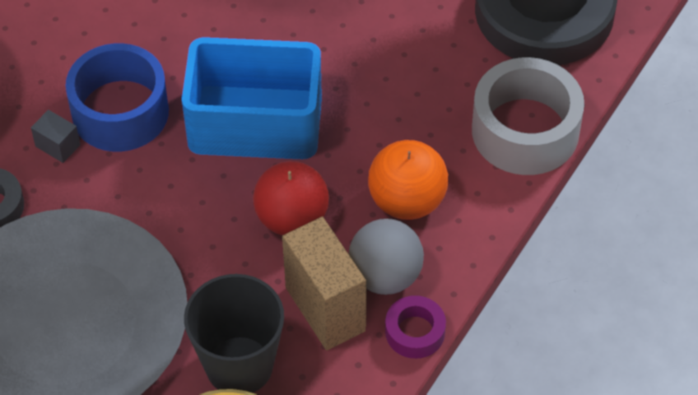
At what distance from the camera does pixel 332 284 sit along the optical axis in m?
1.560

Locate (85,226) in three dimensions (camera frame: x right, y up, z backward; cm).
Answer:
(-23.9, -2.7, -167.9)

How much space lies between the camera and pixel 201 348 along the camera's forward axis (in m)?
1.528

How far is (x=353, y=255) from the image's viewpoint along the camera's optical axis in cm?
162.2

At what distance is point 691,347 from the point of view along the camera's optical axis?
2631 millimetres

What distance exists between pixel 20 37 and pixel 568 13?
0.537 m

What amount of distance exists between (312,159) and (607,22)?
0.318 m

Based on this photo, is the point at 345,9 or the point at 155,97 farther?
the point at 345,9

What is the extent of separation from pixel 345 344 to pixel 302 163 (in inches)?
6.72

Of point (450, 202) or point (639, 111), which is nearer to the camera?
point (450, 202)

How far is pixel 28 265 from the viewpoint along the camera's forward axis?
1667 mm

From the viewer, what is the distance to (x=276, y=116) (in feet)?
5.528

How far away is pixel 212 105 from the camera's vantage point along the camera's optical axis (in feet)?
5.541

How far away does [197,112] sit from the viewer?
5.536ft

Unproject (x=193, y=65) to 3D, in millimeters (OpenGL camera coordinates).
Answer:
(-145, 122, -1715)

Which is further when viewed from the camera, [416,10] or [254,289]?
[416,10]

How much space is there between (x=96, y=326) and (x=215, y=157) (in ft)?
0.686
